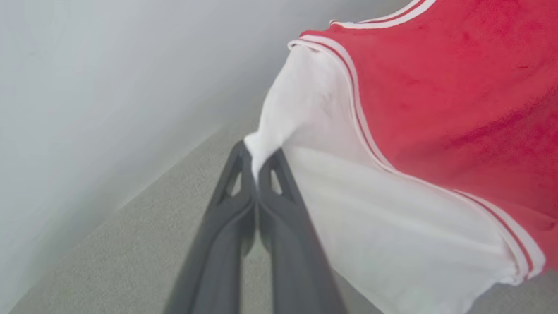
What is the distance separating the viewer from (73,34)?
41.8 cm

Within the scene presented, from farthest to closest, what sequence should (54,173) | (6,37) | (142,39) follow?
(54,173), (142,39), (6,37)

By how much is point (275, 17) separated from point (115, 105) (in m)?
0.294

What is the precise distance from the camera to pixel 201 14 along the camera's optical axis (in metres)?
0.487

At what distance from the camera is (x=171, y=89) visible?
1.816ft

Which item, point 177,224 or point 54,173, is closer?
point 177,224

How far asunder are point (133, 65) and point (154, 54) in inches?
1.32

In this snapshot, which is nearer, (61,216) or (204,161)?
(204,161)

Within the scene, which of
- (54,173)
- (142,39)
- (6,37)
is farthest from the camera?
(54,173)

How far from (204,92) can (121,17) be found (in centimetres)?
19.0

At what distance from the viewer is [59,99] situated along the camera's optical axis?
47.2cm

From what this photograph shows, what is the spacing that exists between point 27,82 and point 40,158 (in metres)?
0.144

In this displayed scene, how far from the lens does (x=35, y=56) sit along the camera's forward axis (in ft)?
1.362

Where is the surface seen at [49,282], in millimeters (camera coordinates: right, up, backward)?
(-273, -149, -409)

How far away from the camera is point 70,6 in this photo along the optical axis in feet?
1.293

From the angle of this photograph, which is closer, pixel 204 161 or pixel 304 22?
pixel 204 161

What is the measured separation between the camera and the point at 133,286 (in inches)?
14.77

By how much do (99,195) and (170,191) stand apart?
0.942ft

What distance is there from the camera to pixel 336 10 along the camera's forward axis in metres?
0.609

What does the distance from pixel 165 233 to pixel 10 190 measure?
0.338 meters

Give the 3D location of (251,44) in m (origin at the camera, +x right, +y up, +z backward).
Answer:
(-0.048, 0.192, -0.569)

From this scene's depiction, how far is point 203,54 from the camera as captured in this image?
53.8 centimetres

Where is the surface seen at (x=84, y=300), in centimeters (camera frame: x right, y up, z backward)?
(-21.4, -15.8, -38.2)
